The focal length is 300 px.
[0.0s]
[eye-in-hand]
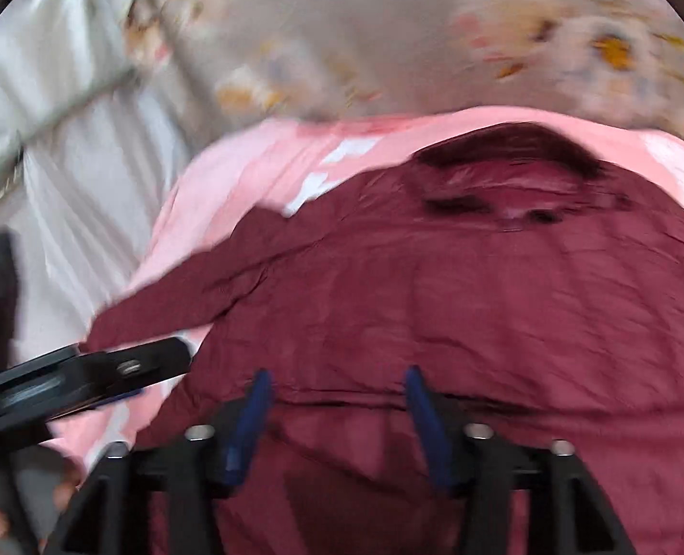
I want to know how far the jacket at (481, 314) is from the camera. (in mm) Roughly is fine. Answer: 173 millimeters from the camera.
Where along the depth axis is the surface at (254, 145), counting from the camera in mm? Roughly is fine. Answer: It's roughly 615 millimeters from the lens.
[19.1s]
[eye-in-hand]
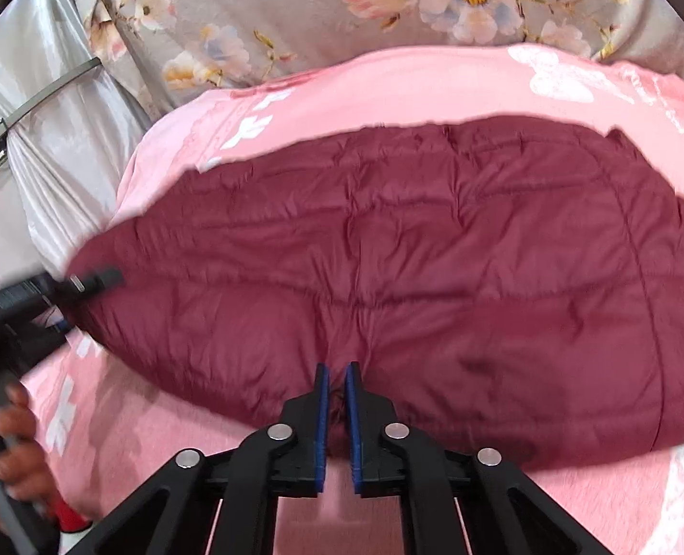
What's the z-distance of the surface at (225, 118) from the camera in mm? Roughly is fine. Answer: Maybe 603 millimeters.
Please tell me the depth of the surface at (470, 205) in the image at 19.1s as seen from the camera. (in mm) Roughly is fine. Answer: Its depth is about 187 millimeters.
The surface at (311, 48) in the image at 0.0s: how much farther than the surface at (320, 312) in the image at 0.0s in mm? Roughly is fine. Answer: By about 220 millimeters.
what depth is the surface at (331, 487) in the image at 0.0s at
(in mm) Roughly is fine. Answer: Somewhere near 131 millimeters.
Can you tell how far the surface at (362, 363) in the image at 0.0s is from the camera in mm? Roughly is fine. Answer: 179 millimeters, roughly.
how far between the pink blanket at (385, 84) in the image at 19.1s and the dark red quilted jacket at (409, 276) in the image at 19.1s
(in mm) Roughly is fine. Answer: It's about 436 millimeters.
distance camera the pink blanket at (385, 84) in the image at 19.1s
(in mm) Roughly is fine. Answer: Looks like 435 millimeters.
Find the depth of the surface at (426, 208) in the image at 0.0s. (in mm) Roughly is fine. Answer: About 321 millimeters from the camera.
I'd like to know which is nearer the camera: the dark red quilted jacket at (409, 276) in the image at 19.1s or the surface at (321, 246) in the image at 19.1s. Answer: Going with the dark red quilted jacket at (409, 276) in the image at 19.1s.
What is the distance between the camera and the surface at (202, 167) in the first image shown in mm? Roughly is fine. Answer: I'd estimate 625 millimeters.
